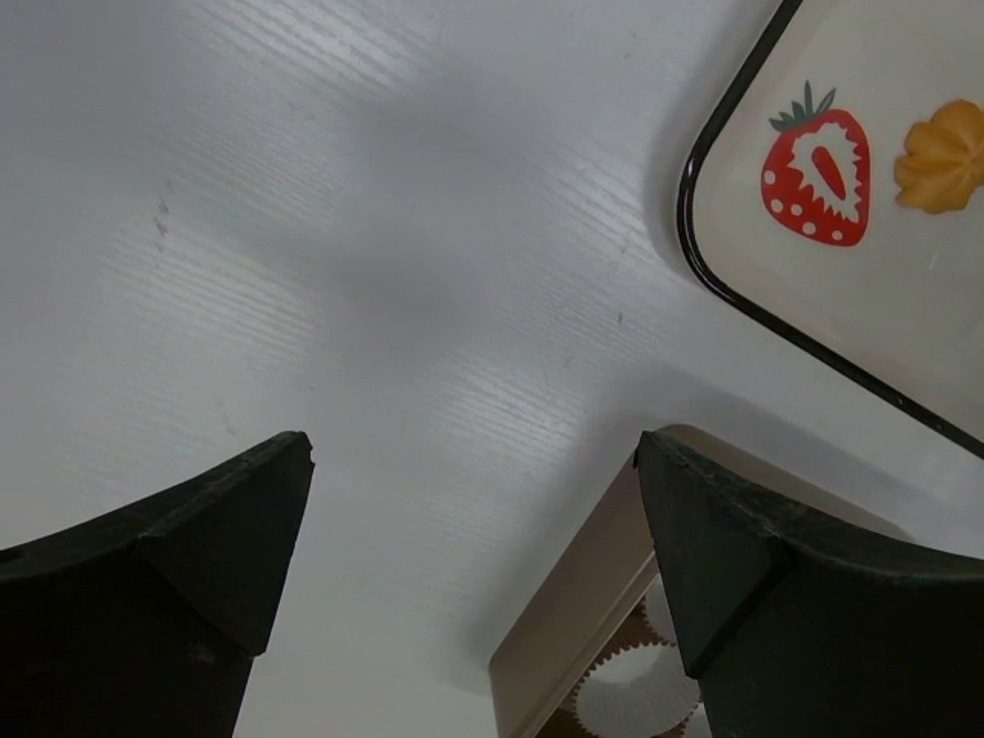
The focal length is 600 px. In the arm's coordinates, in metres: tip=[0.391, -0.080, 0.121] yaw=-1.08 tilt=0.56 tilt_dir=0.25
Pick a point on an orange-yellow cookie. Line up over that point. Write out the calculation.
Orange-yellow cookie: at (941, 168)
Where the gripper would land: (445, 330)
Gap right in the image ≈ 0.203 m
Gap up in the image ≈ 0.062 m
Image right, in the arm's axes = (cos(yaw), sin(yaw)) = (cos(-1.08), sin(-1.08)) = (0.471, -0.882)
Image up, in the arm's axes = (-sin(yaw), cos(yaw)) = (0.882, 0.471)
Move = gap right * image right + gap up * image up = 0.203 * (0.471, -0.882) + 0.062 * (0.882, 0.471) = (0.150, -0.150) m
Goal = tip + move = (0.391, -0.080) + (0.150, -0.150) = (0.541, -0.230) m
Length of the move = sqrt(0.150^2 + (-0.150)^2) = 0.212 m
Lined up to begin with (within 0.02 m)? 0.212 >= 0.02, so no
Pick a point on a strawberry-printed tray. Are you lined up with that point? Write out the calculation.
Strawberry-printed tray: at (832, 211)
Where the gripper would land: (445, 330)
Gap right in the image ≈ 0.161 m
Gap up in the image ≈ 0.046 m
Image right, in the arm's axes = (cos(yaw), sin(yaw)) = (cos(-1.08), sin(-1.08)) = (0.471, -0.882)
Image up, in the arm's axes = (-sin(yaw), cos(yaw)) = (0.882, 0.471)
Move = gap right * image right + gap up * image up = 0.161 * (0.471, -0.882) + 0.046 * (0.882, 0.471) = (0.116, -0.120) m
Goal = tip + move = (0.391, -0.080) + (0.116, -0.120) = (0.507, -0.200) m
Length of the move = sqrt(0.116^2 + (-0.120)^2) = 0.167 m
Lined up (within 0.02 m)? 0.167 >= 0.02, so no
